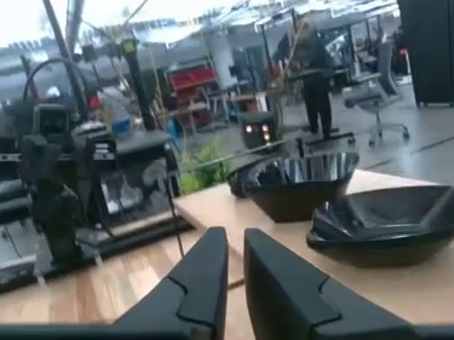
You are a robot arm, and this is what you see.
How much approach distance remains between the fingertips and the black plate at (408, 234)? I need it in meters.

0.093

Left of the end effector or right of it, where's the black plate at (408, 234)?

right

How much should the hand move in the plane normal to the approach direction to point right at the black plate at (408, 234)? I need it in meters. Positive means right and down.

0.106, 0.050

